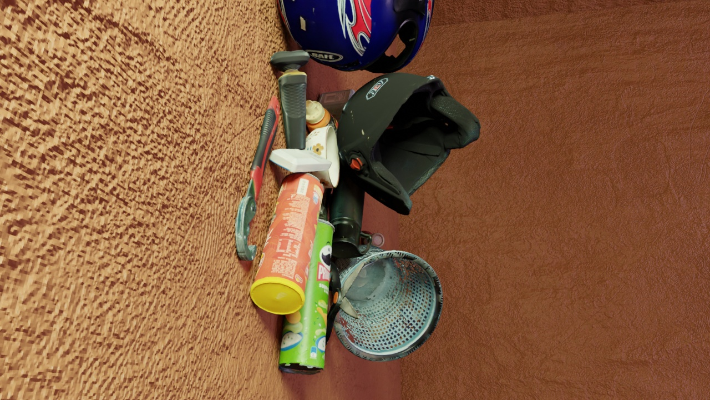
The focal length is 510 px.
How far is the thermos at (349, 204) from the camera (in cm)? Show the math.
Edge pixels: (342, 161), (338, 258)
Physical size across the line of sight ≈ 19.6 cm
Size in pixels = √((342 − 338)² + (258 − 161)²) = 97 px
Depth = focal length × physical size ÷ size in pixels = 510 × 19.6 ÷ 97 = 103.1 cm
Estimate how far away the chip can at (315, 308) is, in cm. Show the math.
Edge pixels: (319, 219), (307, 373)
Physical size across the line of sight ≈ 24.5 cm
Size in pixels = √((319 − 307)² + (373 − 219)²) = 154 px
Depth = focal length × physical size ÷ size in pixels = 510 × 24.5 ÷ 154 = 81.1 cm
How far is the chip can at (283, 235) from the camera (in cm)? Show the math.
Edge pixels: (298, 172), (274, 314)
Physical size across the line of sight ≈ 20.5 cm
Size in pixels = √((298 − 274)² + (314 − 172)²) = 144 px
Depth = focal length × physical size ÷ size in pixels = 510 × 20.5 ÷ 144 = 72.6 cm
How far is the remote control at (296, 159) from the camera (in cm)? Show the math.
Edge pixels: (270, 160), (329, 160)
Physical size across the line of sight ≈ 9.2 cm
Size in pixels = 329 − 270 = 59 px
Depth = focal length × physical size ÷ size in pixels = 510 × 9.2 ÷ 59 = 79.5 cm
